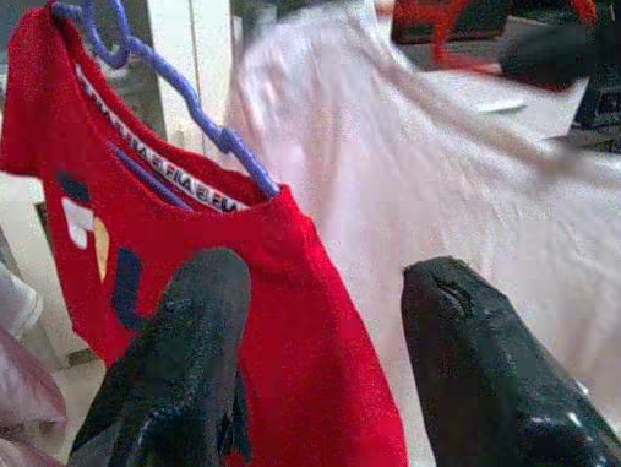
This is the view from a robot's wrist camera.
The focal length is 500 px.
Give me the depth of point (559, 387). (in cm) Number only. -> 6.2
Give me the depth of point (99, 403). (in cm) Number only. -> 6.3
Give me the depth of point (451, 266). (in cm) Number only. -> 9.0
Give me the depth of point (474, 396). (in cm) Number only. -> 6.8
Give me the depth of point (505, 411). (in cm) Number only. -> 6.2
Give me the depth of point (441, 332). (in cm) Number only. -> 8.0
